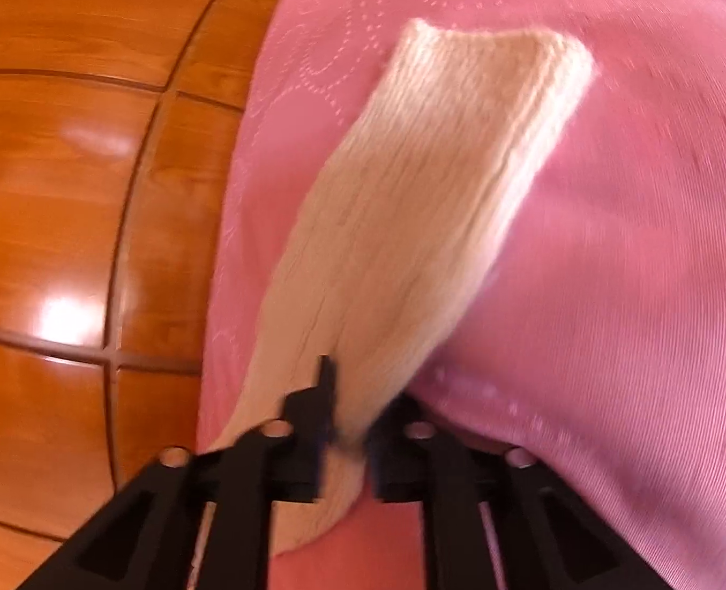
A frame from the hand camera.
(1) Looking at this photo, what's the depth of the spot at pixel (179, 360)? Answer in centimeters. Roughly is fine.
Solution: Close to 41 centimeters.
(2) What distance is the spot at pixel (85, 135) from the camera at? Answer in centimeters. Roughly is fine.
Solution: The spot at pixel (85, 135) sits about 28 centimeters away.
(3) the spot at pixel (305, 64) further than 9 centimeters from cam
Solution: yes
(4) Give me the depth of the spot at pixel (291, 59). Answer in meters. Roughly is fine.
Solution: Maybe 0.23 meters.
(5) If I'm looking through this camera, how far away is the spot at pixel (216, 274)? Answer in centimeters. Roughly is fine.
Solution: Approximately 34 centimeters.
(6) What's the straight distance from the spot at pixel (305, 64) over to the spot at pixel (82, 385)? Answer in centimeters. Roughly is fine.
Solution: They're about 47 centimeters apart.
